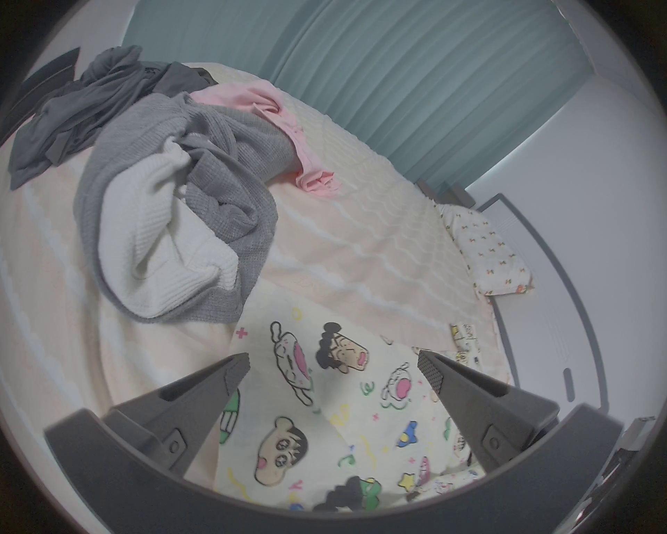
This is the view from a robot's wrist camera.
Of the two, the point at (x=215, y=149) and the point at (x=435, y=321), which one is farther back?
point at (x=435, y=321)
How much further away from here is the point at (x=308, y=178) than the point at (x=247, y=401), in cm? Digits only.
17.3
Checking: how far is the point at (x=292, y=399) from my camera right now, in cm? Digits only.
10.9
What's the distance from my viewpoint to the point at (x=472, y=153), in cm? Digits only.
106.1
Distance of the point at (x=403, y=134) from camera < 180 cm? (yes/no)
yes
